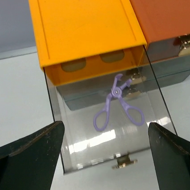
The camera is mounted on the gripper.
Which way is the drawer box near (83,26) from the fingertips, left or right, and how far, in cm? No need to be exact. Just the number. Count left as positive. 4
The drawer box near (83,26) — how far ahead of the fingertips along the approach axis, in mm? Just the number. 183
